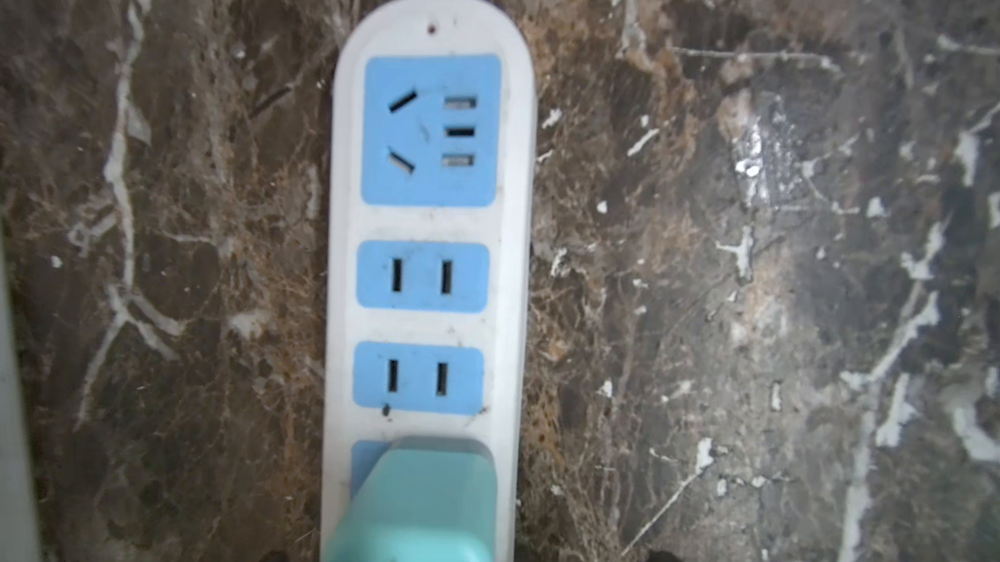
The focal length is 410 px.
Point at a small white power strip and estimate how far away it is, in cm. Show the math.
Location: (429, 226)
Edges: (326, 343), (524, 350)
Apparent size = √((524 − 326)² + (350 − 343)²) = 198 px
Real size ≈ 5.1 cm
Depth = focal length × real size / apparent size = 410 × 5.1 / 198 = 10.6 cm
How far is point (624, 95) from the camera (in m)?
0.122
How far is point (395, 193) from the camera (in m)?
0.102
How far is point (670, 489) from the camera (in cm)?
12.6
